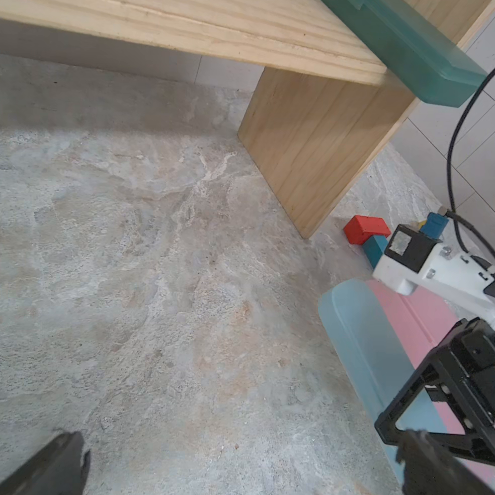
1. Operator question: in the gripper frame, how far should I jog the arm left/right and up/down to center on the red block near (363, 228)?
0.168 metres to the right and 0.097 metres down
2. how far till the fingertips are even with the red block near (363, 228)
approx. 0.375 metres
